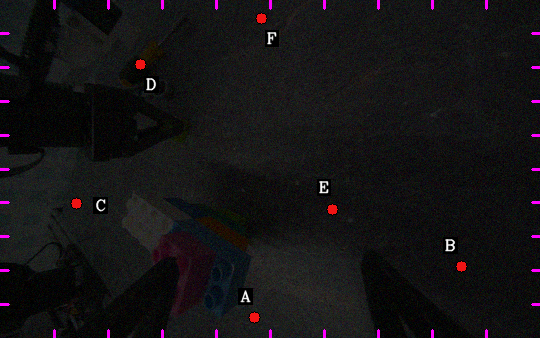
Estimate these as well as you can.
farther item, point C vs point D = Point C.
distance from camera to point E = 16 cm.
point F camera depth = 24 cm.
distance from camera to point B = 12 cm.
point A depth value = 18 cm.
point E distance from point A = 12 cm.
